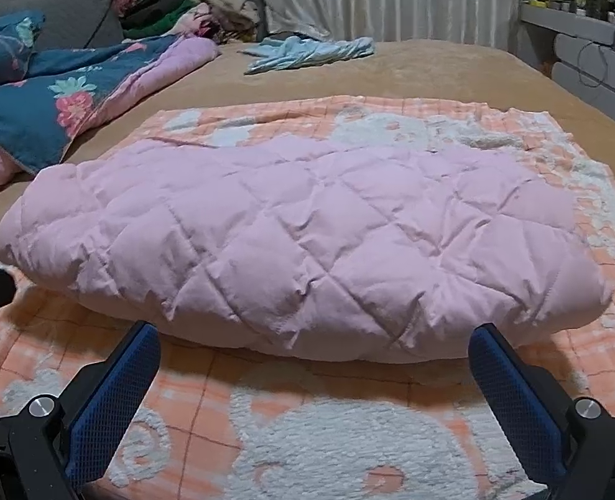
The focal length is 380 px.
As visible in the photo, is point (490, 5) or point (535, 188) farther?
point (490, 5)

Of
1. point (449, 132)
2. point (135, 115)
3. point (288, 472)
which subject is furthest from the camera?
point (135, 115)

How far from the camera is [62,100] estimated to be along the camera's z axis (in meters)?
0.748

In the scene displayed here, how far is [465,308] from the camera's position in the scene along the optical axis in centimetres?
23.3

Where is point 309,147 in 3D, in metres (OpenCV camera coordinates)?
(0.002, -0.129, 0.471)

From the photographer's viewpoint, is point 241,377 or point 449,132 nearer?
point 241,377

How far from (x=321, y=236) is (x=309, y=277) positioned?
0.037m

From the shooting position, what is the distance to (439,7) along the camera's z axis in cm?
227.6

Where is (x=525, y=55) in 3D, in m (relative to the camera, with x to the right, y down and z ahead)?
(1.721, -1.498, 2.353)

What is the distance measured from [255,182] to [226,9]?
7.472 ft

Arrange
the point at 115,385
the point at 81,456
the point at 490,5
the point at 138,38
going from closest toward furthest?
the point at 81,456, the point at 115,385, the point at 138,38, the point at 490,5

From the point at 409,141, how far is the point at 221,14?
203.4cm

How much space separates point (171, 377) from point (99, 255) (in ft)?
0.389

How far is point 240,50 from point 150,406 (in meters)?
1.707

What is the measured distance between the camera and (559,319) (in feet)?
0.710

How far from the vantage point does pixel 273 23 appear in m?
2.511

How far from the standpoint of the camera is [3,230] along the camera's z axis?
0.297 m

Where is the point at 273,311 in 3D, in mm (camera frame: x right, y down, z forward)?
(-23, 43, 262)

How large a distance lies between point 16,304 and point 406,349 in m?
0.426

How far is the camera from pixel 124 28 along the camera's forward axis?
1.873m

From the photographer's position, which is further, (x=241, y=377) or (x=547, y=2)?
(x=547, y=2)

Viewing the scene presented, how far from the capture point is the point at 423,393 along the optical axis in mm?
269

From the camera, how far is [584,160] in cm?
52.1
